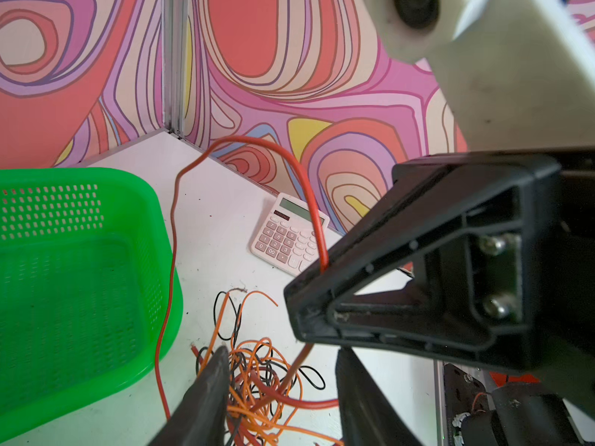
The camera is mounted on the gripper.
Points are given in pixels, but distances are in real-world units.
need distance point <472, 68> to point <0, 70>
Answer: 530 mm
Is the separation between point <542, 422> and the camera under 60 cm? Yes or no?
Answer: Yes.
